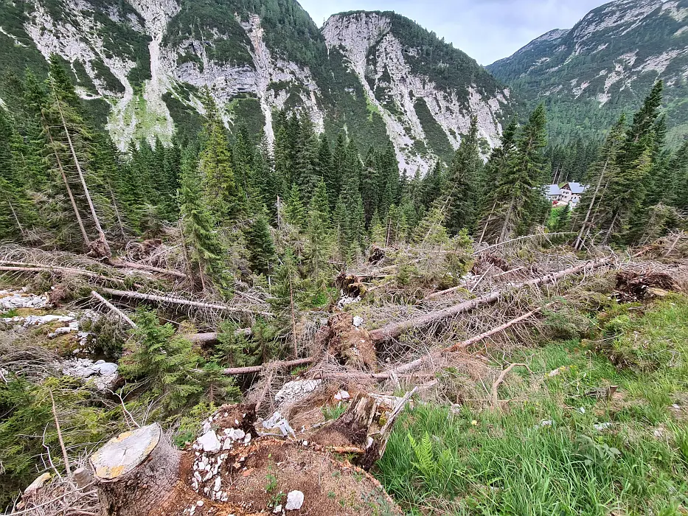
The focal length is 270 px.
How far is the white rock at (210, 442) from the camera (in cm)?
270.9
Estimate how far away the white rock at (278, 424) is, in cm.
324.4
